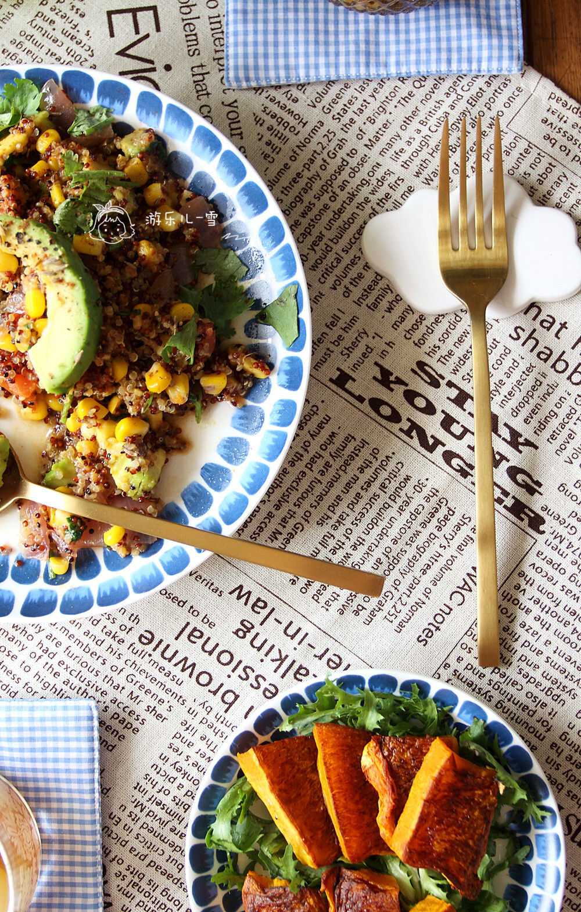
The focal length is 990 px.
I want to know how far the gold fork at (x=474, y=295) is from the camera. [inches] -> Approximately 15.1 in
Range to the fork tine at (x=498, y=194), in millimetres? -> Approximately 382 mm
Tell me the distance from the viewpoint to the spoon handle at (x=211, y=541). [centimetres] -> Approximately 35.6 cm
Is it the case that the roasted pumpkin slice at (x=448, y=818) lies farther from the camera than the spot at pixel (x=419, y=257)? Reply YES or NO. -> NO
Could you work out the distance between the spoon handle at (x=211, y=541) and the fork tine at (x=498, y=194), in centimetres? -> Approximately 17.4 cm
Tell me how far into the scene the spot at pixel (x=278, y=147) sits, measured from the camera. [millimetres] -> Approximately 404 mm
